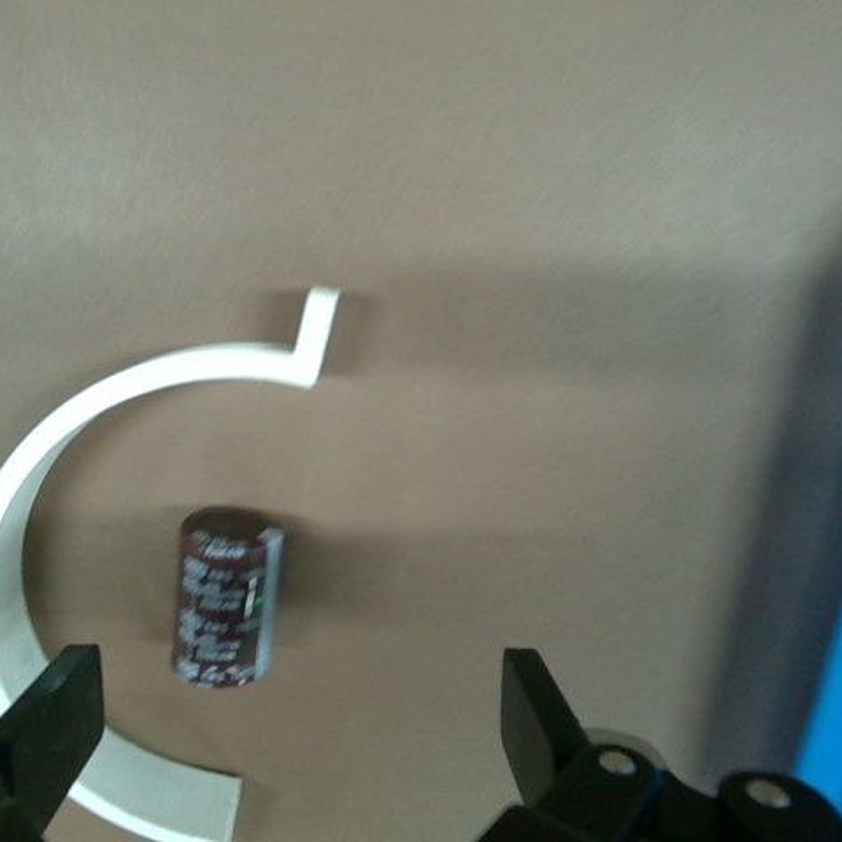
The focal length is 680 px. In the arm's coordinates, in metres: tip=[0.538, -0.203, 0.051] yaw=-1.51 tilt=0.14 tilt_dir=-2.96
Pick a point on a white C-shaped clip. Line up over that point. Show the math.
White C-shaped clip: at (14, 509)
Spot straight below the gripper: (309, 580)
Error right in the picture ≈ -0.082 m
Error up in the picture ≈ 0.033 m
Picture right, in the arm's axes = (cos(yaw), sin(yaw)) = (cos(-1.51), sin(-1.51)) = (0.061, -0.998)
Picture up, in the arm's axes = (-sin(yaw), cos(yaw)) = (0.998, 0.061)
Move = error right × picture right + error up × picture up = -0.082 × (0.061, -0.998) + 0.033 × (0.998, 0.061) = (0.028, 0.084) m
Goal = tip + move = (0.538, -0.203) + (0.028, 0.084) = (0.566, -0.119) m
Length of the move = √(0.028² + 0.084²) = 0.089 m
Lined up before moving (within 0.02 m)? 0.089 ≥ 0.02, so no
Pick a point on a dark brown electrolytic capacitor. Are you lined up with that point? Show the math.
Dark brown electrolytic capacitor: at (225, 597)
Spot straight below the gripper: (309, 580)
Error right in the picture ≈ -0.023 m
Error up in the picture ≈ 0.008 m (measured in the arm's xy plane; from this camera angle, the point appears below the landing spot)
Picture right, in the arm's axes = (cos(yaw), sin(yaw)) = (cos(-1.51), sin(-1.51)) = (0.061, -0.998)
Picture up, in the arm's axes = (-sin(yaw), cos(yaw)) = (0.998, 0.061)
Move = error right × picture right + error up × picture up = -0.023 × (0.061, -0.998) + 0.008 × (0.998, 0.061) = (0.007, 0.023) m
Goal = tip + move = (0.538, -0.203) + (0.007, 0.023) = (0.545, -0.180) m
Length of the move = √(0.007² + 0.023²) = 0.024 m
Lined up (within 0.02 m)? 0.024 ≥ 0.02, so no
